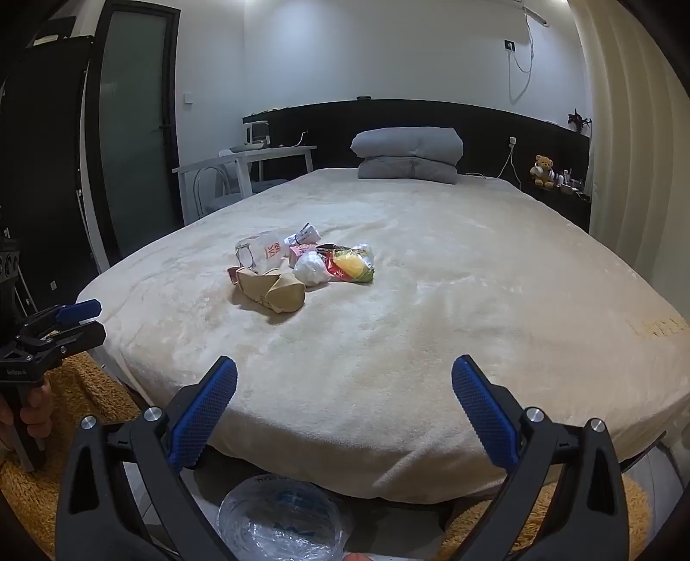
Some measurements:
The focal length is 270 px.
> Find the distance between the surface at (x=397, y=180) and the camera. Spell it out.
one hundred thirty-nine centimetres
> Please report the distance between the lens and the surface at (x=532, y=226). Spell it out.
sixty-four centimetres
> How much distance separates the camera from the surface at (x=417, y=184)? Spell it out.
one hundred twenty-eight centimetres
> What's the straight distance from the surface at (x=478, y=425) over to the surface at (x=417, y=184)? Spell it out.
one hundred thirty-eight centimetres
> is the surface at (x=291, y=379) closer than 17 centimetres to the camera
no
> I want to know how far the surface at (x=217, y=77) is from the surface at (x=542, y=162). Spell it out.
two hundred sixty-five centimetres
> Let me know the depth of the surface at (x=478, y=425). Spell it out.
eight centimetres
> Depth of the surface at (x=542, y=162) from the viewer? Spell it out.
one hundred forty-two centimetres
